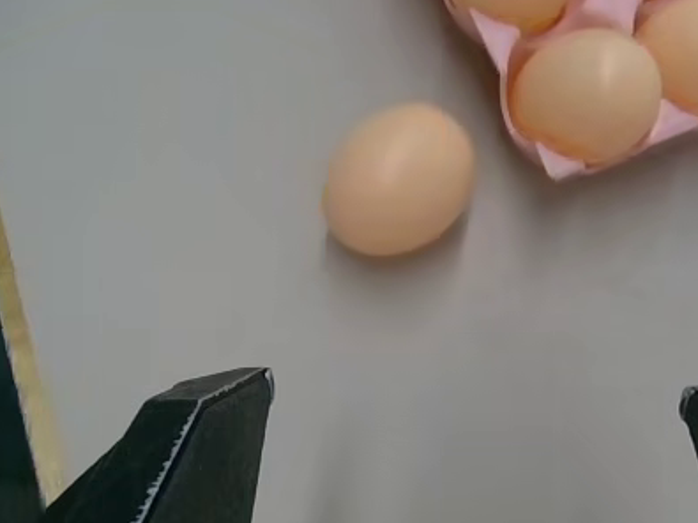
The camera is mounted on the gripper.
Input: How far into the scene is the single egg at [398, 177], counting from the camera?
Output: 0.191 m
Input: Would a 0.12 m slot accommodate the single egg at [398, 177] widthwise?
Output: yes
